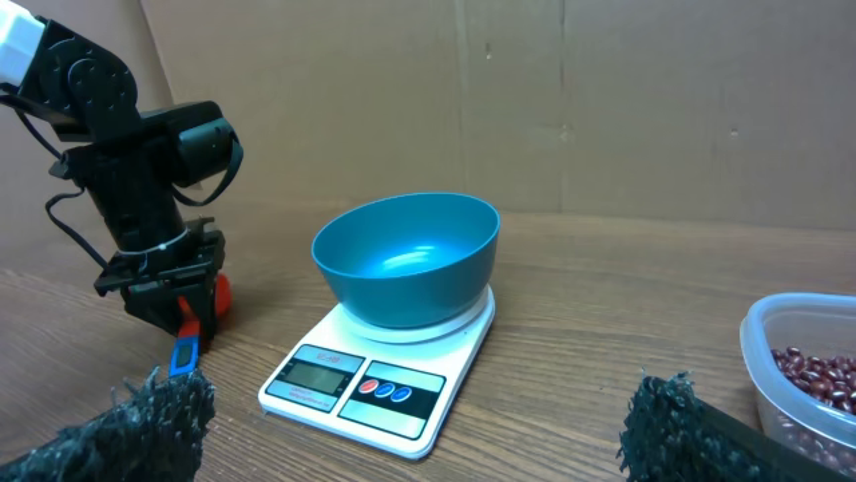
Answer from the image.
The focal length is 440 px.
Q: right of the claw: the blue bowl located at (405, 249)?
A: No.
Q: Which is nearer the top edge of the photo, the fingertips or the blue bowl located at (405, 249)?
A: The blue bowl located at (405, 249) is closer to the top edge than the fingertips.
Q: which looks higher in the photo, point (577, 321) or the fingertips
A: In the photo, point (577, 321) appears higher than the fingertips.
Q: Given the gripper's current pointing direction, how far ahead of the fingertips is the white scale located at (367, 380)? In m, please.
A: The white scale located at (367, 380) is 0.192 m ahead.
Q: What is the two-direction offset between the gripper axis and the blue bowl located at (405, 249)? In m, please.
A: To line the gripper up with the blue bowl located at (405, 249) in its own frame, it should move 0.022 m to the left and 0.133 m down.
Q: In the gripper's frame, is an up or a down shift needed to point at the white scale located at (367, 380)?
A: For pointing at the white scale located at (367, 380), the required vertical shift in gripper coordinates is down.
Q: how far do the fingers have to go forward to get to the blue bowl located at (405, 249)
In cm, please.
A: Something like 34.8 cm.
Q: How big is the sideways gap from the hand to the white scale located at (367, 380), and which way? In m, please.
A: Maybe 0.046 m to the left.
